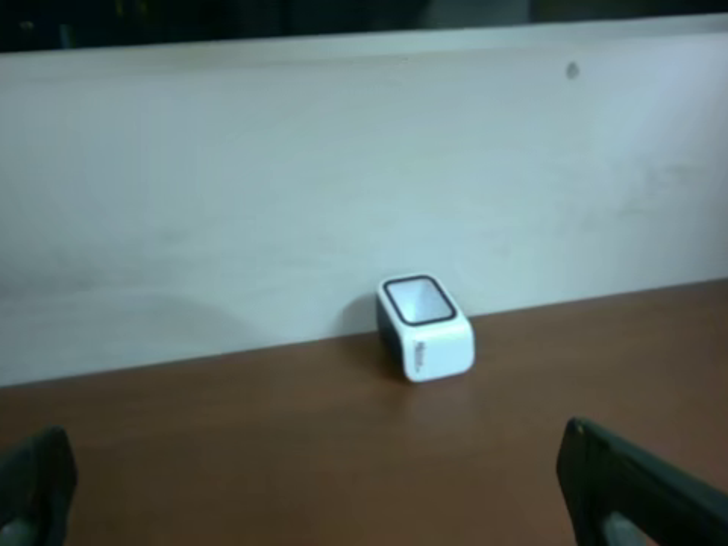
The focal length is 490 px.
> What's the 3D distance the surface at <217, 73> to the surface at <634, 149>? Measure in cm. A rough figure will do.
58
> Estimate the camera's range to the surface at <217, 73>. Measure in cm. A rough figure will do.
54
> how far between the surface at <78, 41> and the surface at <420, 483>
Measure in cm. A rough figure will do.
58
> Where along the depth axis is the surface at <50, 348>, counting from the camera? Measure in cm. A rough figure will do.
59
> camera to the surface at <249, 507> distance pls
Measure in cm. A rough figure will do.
42
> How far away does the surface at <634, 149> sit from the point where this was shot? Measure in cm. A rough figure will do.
74
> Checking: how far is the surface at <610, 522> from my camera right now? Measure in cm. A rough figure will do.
8
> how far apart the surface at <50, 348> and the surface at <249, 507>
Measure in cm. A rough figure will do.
36
